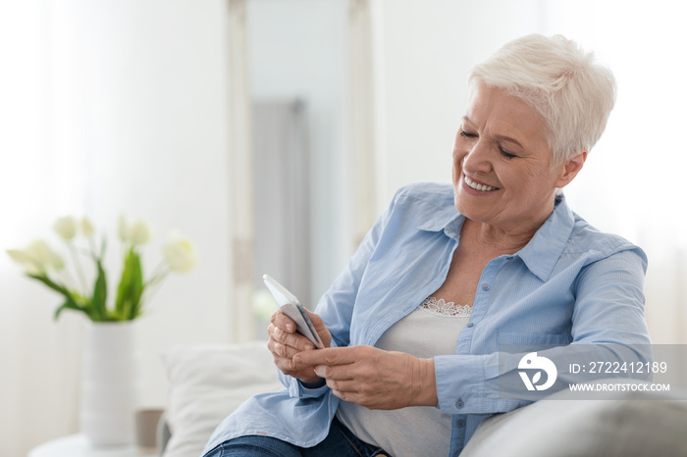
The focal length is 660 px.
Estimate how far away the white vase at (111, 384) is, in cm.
201.8
